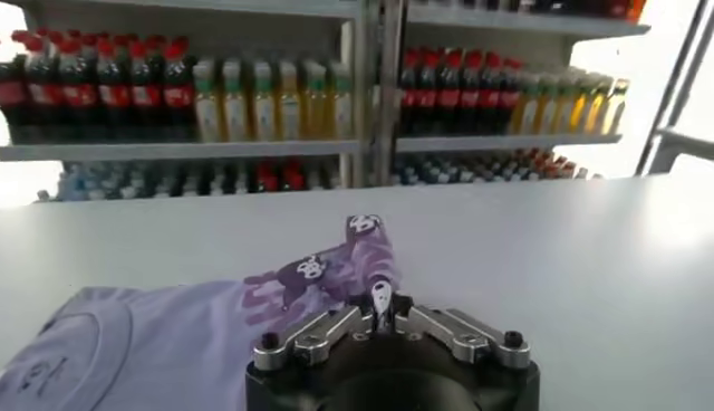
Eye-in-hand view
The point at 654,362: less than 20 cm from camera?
No
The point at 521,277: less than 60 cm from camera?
Yes
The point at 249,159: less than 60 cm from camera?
No
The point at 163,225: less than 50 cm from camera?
Yes
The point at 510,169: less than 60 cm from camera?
No
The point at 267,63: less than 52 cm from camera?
No
